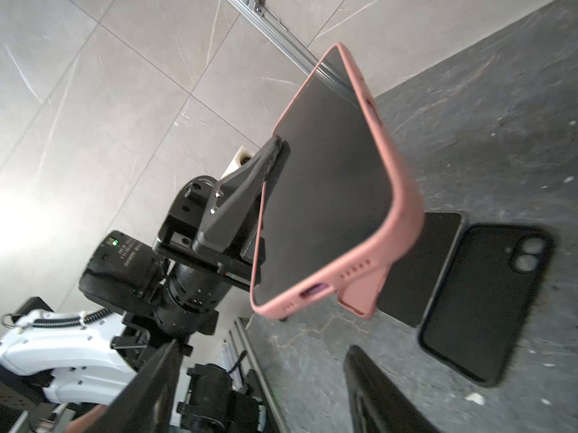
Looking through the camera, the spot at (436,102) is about 494 mm away.
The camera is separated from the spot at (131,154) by 587 mm.
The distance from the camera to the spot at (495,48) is 445 mm.
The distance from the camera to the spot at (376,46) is 622 mm.
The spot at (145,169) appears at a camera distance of 602 mm.
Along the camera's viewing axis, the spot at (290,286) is 79 mm out.
